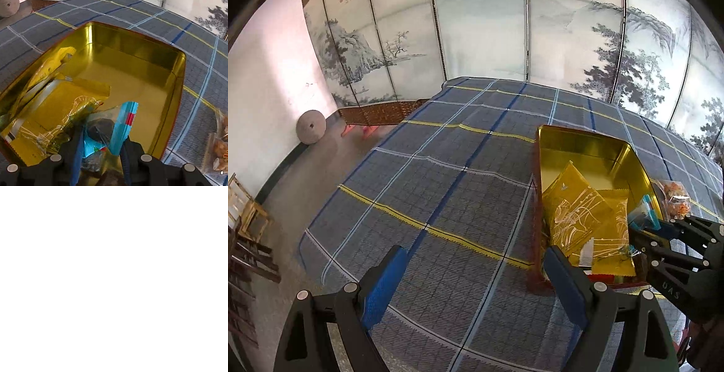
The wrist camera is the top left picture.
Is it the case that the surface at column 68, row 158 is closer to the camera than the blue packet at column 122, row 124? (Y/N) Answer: Y.
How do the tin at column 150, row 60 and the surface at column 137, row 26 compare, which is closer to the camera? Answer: The tin at column 150, row 60.
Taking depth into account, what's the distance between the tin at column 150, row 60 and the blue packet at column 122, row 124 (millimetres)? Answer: 169 millimeters.
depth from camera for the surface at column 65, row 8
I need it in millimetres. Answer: 399 millimeters.
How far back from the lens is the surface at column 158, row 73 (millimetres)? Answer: 233 millimeters.
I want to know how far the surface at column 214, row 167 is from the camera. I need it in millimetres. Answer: 136 millimeters.
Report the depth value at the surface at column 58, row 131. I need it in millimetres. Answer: 111 millimeters.
